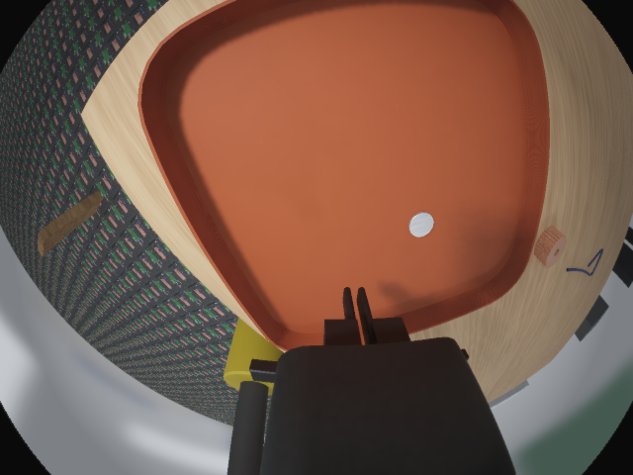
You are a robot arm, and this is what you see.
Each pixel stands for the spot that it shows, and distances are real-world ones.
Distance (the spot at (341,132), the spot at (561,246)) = 266 millimetres.
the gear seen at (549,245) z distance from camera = 140 millimetres.
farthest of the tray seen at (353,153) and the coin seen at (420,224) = The coin.
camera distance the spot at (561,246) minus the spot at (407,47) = 52 millimetres.
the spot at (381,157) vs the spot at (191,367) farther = The spot at (191,367).
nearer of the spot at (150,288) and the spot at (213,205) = The spot at (213,205).
